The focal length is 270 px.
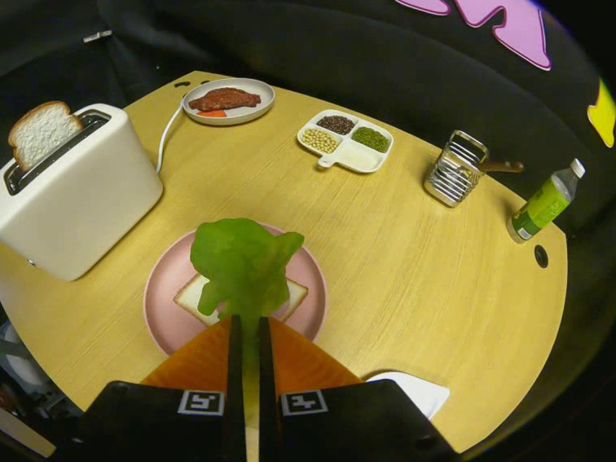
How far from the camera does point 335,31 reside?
0.412m

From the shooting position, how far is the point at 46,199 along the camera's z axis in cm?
16.5

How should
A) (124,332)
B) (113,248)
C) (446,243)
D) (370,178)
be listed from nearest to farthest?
1. (124,332)
2. (113,248)
3. (446,243)
4. (370,178)

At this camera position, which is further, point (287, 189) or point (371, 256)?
point (287, 189)

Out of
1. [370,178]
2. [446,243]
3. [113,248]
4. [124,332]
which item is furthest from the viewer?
[370,178]

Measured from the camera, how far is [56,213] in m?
0.185

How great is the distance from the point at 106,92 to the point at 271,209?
2.877 feet

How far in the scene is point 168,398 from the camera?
0.189 ft

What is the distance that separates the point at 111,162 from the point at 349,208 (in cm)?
32.5

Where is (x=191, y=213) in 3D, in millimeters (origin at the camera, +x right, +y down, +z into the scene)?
(-165, -29, 353)

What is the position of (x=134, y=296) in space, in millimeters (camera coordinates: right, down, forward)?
(-209, 98, 272)

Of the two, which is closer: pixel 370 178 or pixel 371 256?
pixel 371 256

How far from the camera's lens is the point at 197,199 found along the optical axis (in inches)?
14.46

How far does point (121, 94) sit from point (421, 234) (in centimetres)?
107.3

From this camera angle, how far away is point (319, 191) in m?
0.404

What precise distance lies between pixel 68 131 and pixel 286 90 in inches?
20.70

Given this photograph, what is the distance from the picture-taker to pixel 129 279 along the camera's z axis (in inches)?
11.13

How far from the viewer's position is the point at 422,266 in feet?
1.154

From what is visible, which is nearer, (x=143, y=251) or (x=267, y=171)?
(x=143, y=251)

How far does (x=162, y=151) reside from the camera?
415 millimetres

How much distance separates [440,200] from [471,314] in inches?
8.83

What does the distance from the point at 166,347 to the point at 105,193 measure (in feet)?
0.699

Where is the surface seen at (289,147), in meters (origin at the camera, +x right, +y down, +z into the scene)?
(-0.028, -0.168, 0.453)
